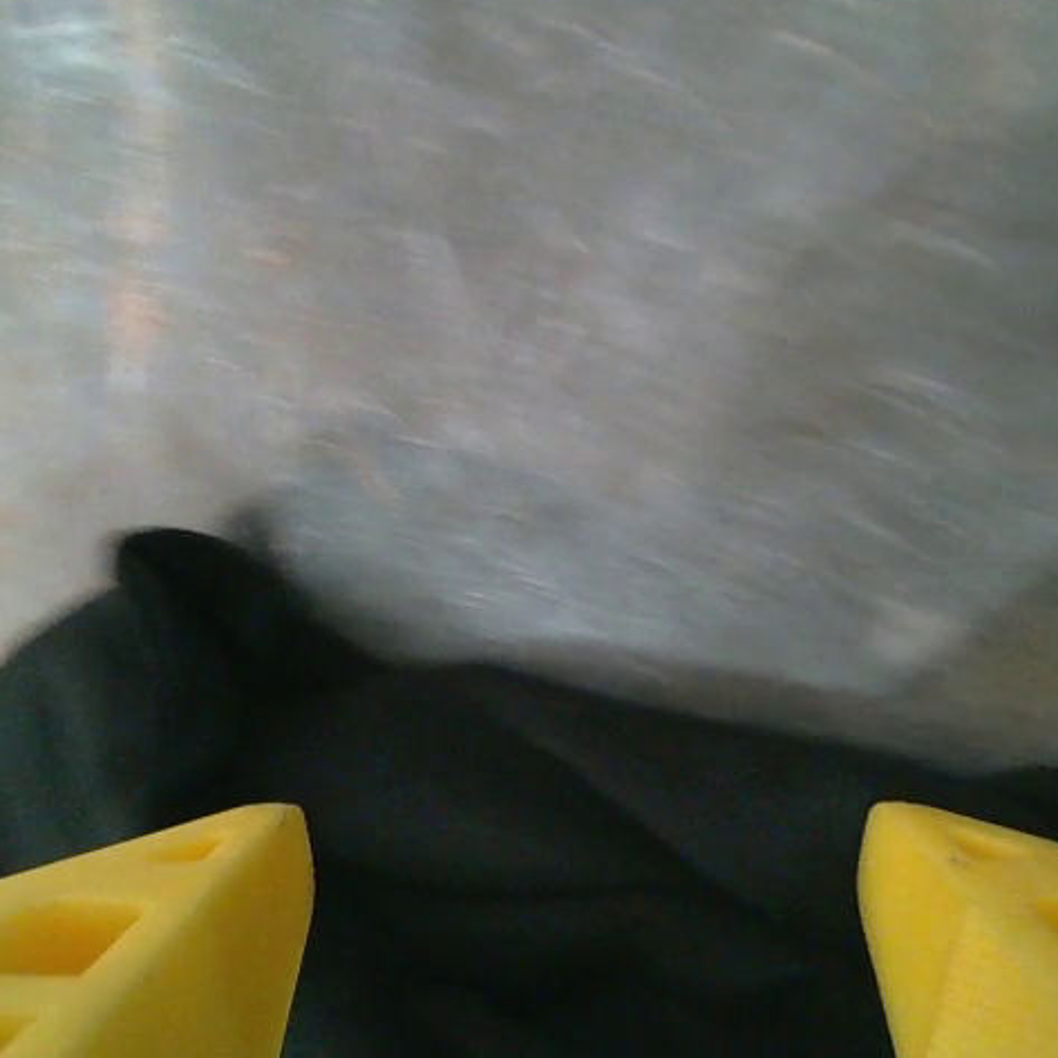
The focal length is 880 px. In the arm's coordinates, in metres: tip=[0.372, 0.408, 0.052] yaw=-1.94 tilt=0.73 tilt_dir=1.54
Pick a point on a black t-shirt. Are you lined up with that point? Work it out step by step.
Black t-shirt: at (531, 835)
Spot straight below the gripper: (713, 702)
Offset right in the image ~ -0.015 m
Offset up in the image ~ -0.023 m
Image right, in the arm's axes = (cos(yaw), sin(yaw)) = (cos(-1.94), sin(-1.94)) = (-0.361, -0.933)
Image up, in the arm's axes = (-sin(yaw), cos(yaw)) = (0.933, -0.361)
Move = offset right * image right + offset up * image up = -0.015 * (-0.361, -0.933) + (-0.023) * (0.933, -0.361) = (-0.016, 0.022) m
Goal = tip + move = (0.372, 0.408) + (-0.016, 0.022) = (0.356, 0.430) m
Length of the move = sqrt((-0.016)**2 + 0.022**2) = 0.027 m
Lined up (within 0.02 m)? 0.027 >= 0.02, so no
